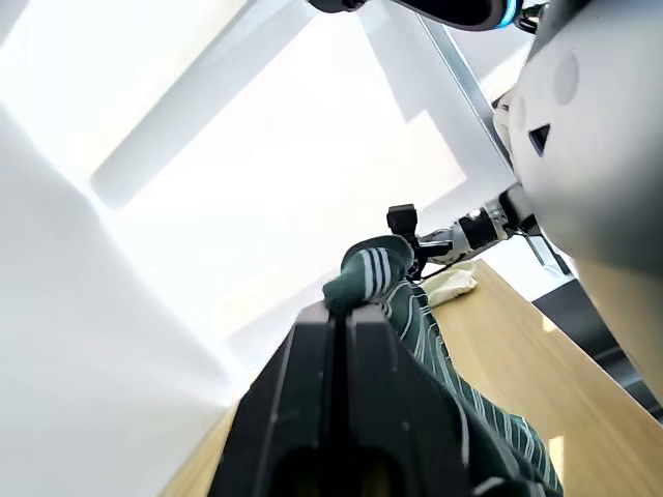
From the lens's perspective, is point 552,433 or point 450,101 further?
point 450,101

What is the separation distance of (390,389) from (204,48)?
104.3 centimetres

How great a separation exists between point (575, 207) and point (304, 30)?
886mm

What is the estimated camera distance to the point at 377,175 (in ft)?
2.968

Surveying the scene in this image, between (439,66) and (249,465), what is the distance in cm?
96.5

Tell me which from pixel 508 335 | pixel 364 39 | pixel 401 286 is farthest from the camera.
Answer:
pixel 364 39

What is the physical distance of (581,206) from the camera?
154mm

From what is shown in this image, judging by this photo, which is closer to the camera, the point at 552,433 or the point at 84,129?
the point at 552,433

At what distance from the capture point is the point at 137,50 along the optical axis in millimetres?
838

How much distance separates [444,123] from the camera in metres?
0.841

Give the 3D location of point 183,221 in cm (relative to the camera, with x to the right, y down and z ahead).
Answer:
(-48.9, -15.7, 100.2)

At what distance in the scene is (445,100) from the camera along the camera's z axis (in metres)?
0.822

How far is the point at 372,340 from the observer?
73mm

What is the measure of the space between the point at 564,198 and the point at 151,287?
1138 mm

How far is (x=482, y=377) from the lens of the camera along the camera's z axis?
477mm

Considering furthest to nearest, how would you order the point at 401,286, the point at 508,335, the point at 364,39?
1. the point at 364,39
2. the point at 508,335
3. the point at 401,286

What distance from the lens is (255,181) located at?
3.092ft

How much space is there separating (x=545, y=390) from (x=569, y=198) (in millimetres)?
336

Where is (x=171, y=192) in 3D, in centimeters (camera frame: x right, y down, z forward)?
(-51.2, -24.2, 97.3)

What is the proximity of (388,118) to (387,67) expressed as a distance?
118 millimetres

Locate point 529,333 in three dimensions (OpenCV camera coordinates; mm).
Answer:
(302, 100, 492)

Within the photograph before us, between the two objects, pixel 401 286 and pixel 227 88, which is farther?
pixel 227 88

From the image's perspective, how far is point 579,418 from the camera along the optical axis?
34.1 centimetres
